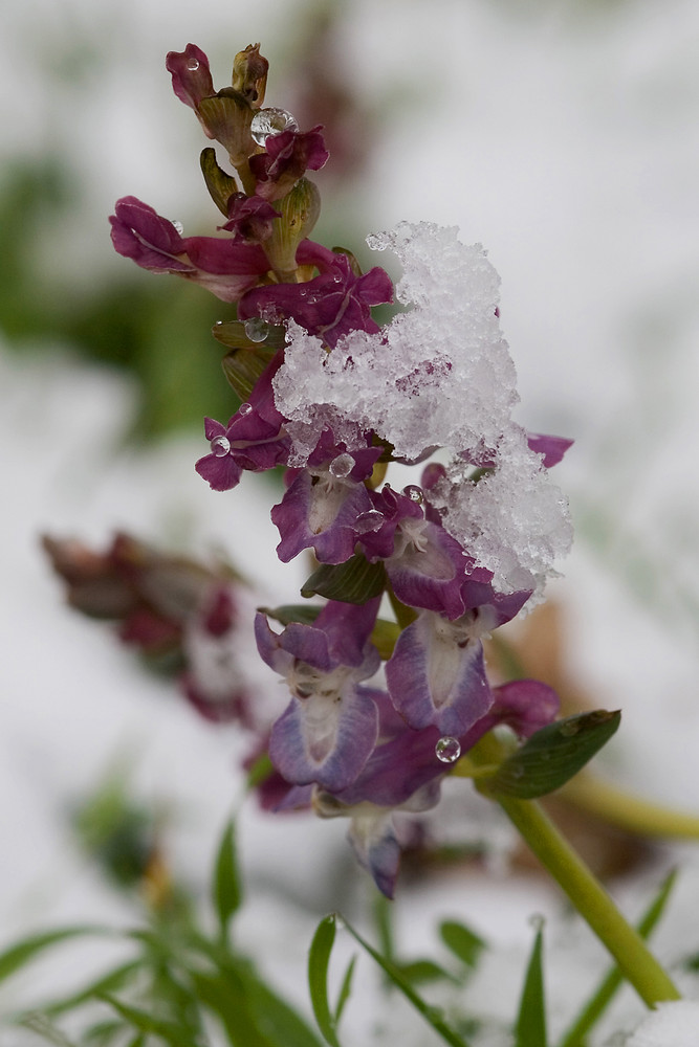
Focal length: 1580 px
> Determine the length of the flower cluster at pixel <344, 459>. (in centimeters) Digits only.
6.6
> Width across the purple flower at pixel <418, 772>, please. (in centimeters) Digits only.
1.1
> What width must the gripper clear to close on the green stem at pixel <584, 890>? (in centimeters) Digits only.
0.3
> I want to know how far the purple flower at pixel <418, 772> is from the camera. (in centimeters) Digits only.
13.1
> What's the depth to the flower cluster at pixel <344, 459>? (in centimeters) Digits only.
11.7
